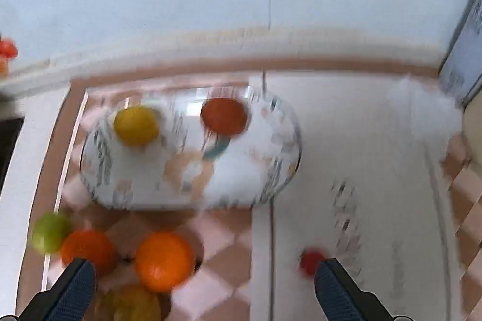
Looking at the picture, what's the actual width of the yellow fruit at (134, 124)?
5 cm

